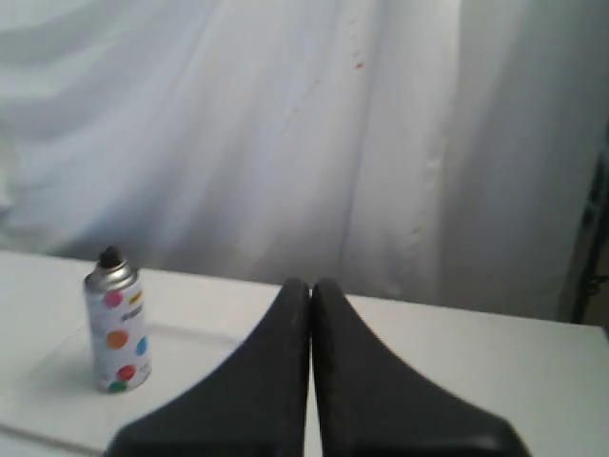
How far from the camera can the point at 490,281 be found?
927 millimetres

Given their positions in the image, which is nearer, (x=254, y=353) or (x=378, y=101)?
(x=254, y=353)

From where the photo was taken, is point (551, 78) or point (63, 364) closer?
point (63, 364)

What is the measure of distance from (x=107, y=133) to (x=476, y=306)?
80.3 cm

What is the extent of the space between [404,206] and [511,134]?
22.1cm

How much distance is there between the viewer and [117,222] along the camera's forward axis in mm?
976

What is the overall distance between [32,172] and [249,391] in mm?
1044

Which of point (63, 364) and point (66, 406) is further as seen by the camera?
point (63, 364)

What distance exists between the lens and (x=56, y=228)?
39.17 inches

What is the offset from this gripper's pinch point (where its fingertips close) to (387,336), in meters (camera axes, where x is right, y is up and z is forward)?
(0.115, -0.145, 0.534)

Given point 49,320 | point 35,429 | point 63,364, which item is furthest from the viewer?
point 49,320

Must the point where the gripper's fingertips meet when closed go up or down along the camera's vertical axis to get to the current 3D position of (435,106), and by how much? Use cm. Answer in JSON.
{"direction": "up", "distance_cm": 20.7}

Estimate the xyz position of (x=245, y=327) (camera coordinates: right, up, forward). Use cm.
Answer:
(-8.3, -17.0, 66.4)

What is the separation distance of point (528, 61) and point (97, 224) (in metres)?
0.872

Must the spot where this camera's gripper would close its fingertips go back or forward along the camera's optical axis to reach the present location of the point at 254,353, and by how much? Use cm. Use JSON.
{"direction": "back", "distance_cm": 4.0}

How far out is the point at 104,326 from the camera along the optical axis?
0.501m

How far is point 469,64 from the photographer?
79.6 centimetres

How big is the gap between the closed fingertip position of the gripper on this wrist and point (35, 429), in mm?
506

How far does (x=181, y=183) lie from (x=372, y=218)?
0.383 metres

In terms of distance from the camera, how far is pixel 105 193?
0.956m

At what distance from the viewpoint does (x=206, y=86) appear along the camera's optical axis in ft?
2.818

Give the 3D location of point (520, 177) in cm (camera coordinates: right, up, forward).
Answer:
(39.2, 5.5, 85.5)

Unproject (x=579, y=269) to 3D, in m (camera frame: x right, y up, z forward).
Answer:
(0.523, -0.118, 0.900)

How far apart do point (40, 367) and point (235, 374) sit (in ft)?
2.038

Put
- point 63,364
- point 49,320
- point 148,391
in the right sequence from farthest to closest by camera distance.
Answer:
point 49,320 → point 63,364 → point 148,391

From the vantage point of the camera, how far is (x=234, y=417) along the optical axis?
5.8 cm

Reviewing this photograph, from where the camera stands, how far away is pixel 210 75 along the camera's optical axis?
0.851 m
